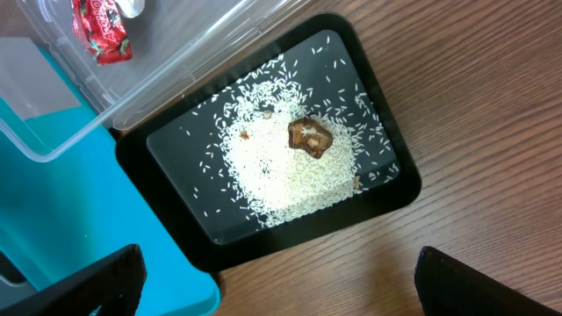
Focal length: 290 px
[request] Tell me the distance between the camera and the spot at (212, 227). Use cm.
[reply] 36.4
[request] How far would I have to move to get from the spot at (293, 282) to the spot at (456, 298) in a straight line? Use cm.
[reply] 32.6
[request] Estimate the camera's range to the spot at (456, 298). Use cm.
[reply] 7.4
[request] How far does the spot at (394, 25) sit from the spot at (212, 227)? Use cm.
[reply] 30.0
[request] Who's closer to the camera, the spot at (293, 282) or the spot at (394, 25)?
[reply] spot at (394, 25)
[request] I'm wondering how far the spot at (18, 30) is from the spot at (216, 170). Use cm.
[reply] 27.0
